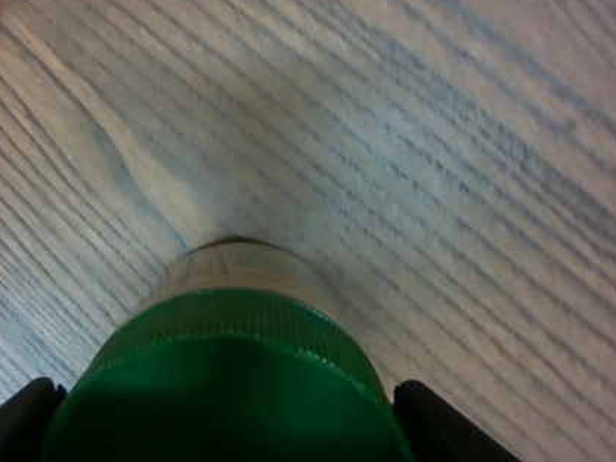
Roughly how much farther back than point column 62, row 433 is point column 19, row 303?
0.084 metres

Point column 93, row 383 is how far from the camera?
0.068 metres

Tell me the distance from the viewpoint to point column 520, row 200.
0.164 metres

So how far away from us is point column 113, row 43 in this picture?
0.145 metres

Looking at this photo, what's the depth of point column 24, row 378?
0.155 metres

